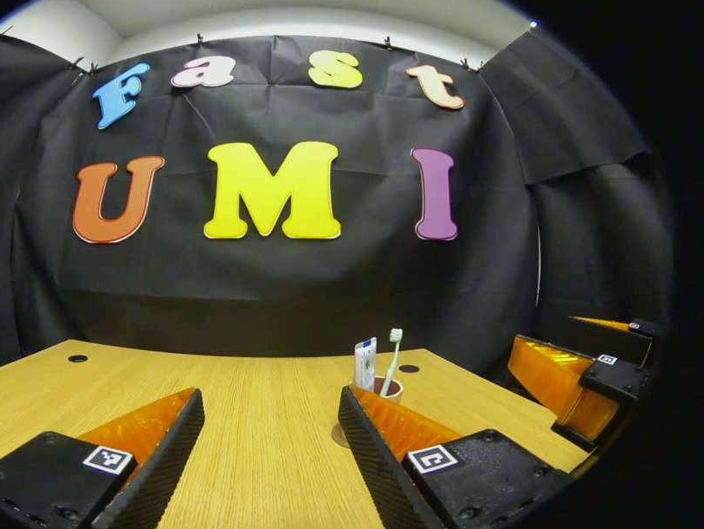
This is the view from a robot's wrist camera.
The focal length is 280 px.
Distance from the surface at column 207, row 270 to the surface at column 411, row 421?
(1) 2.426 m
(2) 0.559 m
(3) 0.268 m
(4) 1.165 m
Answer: 2
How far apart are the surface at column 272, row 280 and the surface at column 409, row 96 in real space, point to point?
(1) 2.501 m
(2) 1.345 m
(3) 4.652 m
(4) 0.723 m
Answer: 4
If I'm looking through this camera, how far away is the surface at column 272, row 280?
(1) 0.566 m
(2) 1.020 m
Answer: 1
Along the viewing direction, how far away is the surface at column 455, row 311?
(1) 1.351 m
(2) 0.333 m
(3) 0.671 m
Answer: 3
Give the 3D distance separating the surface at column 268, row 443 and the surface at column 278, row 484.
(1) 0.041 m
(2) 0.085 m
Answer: 2
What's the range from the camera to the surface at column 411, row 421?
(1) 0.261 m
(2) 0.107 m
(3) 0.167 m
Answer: 2
